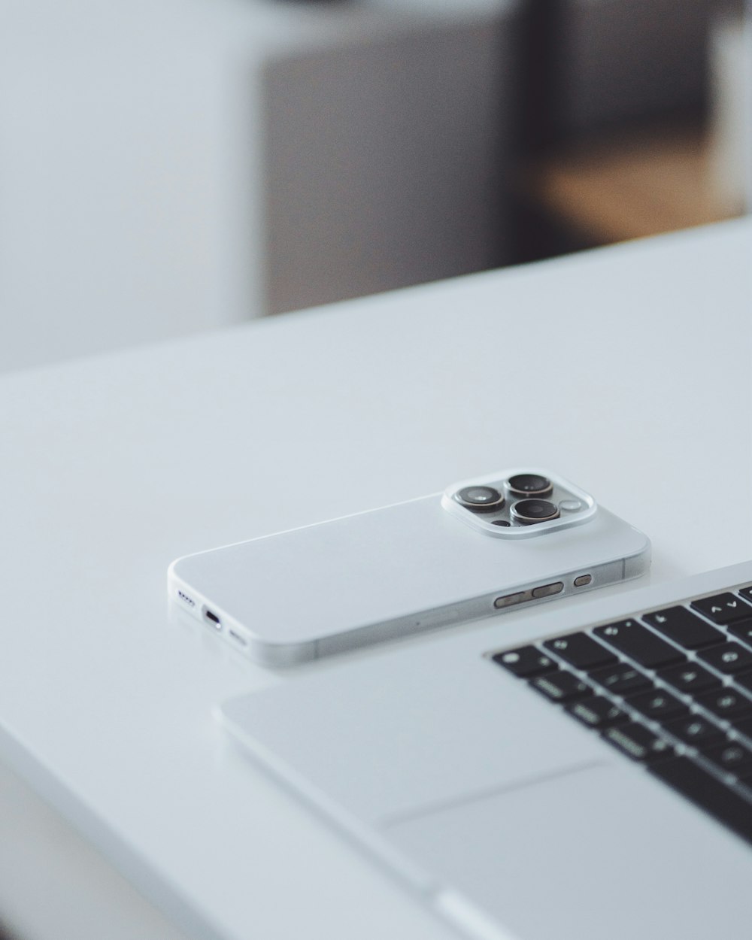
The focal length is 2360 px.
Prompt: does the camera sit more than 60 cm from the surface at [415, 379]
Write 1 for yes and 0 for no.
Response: 1

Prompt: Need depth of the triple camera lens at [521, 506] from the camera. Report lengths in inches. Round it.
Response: 27

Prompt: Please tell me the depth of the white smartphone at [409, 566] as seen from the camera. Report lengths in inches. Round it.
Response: 26

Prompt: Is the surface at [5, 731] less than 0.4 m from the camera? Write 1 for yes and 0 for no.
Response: 0

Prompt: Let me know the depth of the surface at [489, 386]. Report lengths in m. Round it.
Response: 0.80

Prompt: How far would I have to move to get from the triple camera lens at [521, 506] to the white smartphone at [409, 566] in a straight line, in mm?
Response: 45

